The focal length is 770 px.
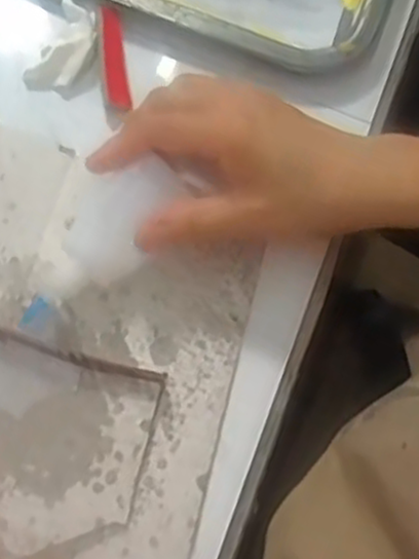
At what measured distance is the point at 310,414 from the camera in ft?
1.628

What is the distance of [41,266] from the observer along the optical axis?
15.19 inches

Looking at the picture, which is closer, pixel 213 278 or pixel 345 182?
pixel 345 182

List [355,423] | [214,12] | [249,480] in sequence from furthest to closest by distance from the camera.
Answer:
[214,12], [249,480], [355,423]

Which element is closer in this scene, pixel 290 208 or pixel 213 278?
pixel 290 208

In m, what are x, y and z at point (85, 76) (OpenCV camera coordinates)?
(-0.069, -0.114, 0.418)

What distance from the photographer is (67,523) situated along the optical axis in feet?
1.138

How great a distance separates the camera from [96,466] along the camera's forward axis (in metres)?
0.358

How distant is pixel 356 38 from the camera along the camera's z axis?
43.5 cm

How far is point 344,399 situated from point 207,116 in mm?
208

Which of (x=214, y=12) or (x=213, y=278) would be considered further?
(x=214, y=12)

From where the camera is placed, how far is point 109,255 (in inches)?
14.36

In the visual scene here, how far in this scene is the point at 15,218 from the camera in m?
0.390

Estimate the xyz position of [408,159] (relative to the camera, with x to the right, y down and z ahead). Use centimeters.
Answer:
(9.4, -5.8, 37.9)

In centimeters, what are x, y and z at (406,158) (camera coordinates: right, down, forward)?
(9.3, -5.8, 37.9)

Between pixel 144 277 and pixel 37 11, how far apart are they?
0.559ft

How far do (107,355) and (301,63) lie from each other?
0.194 meters

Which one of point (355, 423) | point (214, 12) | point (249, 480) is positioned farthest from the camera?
point (214, 12)

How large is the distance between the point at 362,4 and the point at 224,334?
213mm

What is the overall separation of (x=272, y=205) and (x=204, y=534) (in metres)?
0.152

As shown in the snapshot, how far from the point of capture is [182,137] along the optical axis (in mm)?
360

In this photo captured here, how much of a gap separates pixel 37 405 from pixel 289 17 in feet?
0.868

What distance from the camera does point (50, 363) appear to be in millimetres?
368
